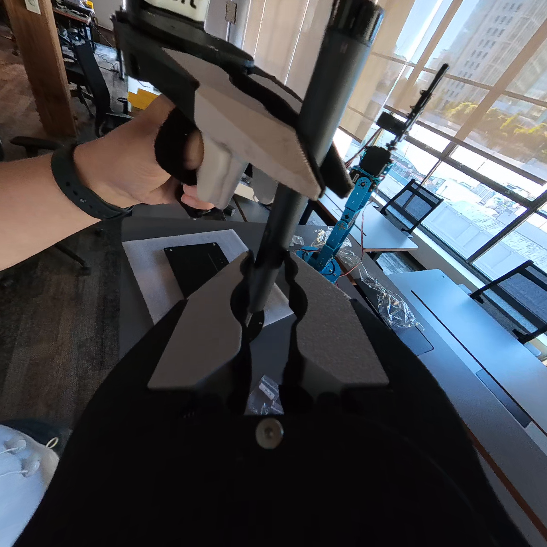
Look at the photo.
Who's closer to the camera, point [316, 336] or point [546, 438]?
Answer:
point [316, 336]
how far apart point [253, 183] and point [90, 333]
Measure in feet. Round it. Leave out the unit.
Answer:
5
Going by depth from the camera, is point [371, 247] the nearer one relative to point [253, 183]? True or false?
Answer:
false
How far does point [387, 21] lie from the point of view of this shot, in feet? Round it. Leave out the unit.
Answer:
12
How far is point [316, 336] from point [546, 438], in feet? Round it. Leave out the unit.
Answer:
6
